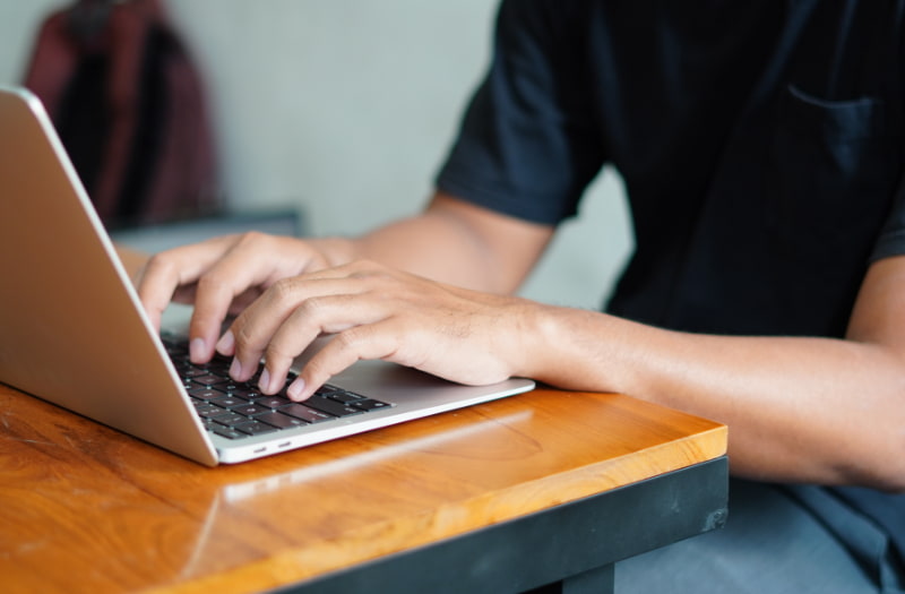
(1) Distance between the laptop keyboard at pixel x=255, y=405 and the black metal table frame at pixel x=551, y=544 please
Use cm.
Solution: 19.5 centimetres
